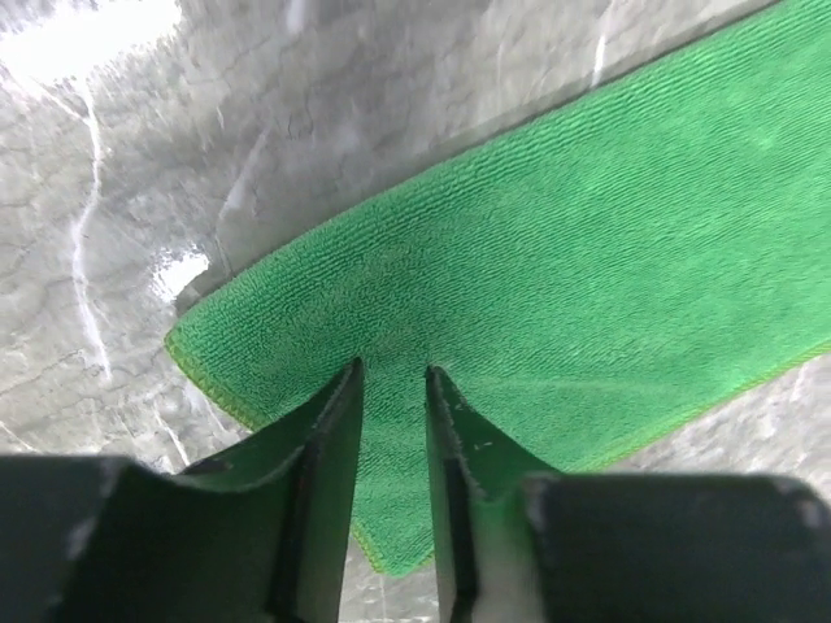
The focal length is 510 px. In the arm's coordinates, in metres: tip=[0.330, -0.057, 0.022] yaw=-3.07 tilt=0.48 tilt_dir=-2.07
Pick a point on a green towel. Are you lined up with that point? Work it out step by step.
Green towel: at (610, 269)
Where the gripper would land: (387, 361)
Offset right in the picture: about 0.074 m
Offset up in the picture: about 0.023 m
Picture right, in the arm's axes = (cos(yaw), sin(yaw)) = (cos(-3.07), sin(-3.07)) = (-0.997, -0.072)
Picture up, in the arm's axes = (-sin(yaw), cos(yaw)) = (0.072, -0.997)
Move = offset right * picture right + offset up * picture up = 0.074 * (-0.997, -0.072) + 0.023 * (0.072, -0.997) = (-0.072, -0.028) m
Target = tip + move = (0.330, -0.057) + (-0.072, -0.028) = (0.258, -0.085) m
Distance to move = sqrt((-0.072)^2 + (-0.028)^2) = 0.077 m
Lined up (within 0.02 m)? 0.077 >= 0.02, so no
